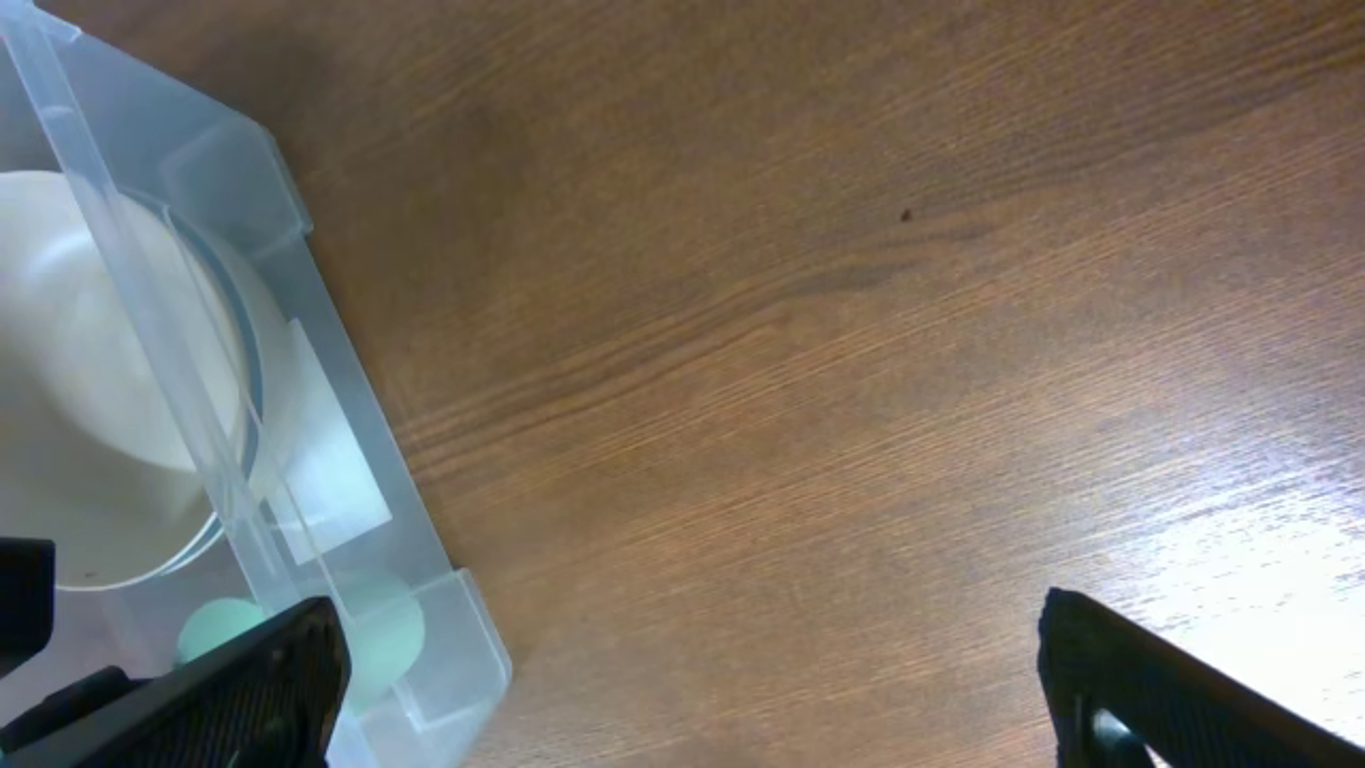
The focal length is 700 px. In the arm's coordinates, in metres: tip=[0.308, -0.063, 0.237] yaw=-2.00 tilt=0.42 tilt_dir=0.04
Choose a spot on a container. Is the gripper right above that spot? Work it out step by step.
Container: at (244, 374)
Going straight down, the gripper lands at: (780, 426)
Gap right in the picture ≈ -0.243 m
Gap up in the picture ≈ 0.025 m
Picture right, in the arm's axes = (cos(yaw), sin(yaw)) = (cos(-2.00), sin(-2.00)) = (-0.416, -0.909)
Picture up, in the arm's axes = (-sin(yaw), cos(yaw)) = (0.909, -0.416)
Move = gap right × picture right + gap up × picture up = -0.243 × (-0.416, -0.909) + 0.025 × (0.909, -0.416) = (0.124, 0.210) m
New position = tip + move = (0.308, -0.063) + (0.124, 0.210) = (0.432, 0.147) m
Distance to move = √(0.124² + 0.210²) = 0.244 m
Lined up (within 0.02 m)? 0.244 ≥ 0.02, so no
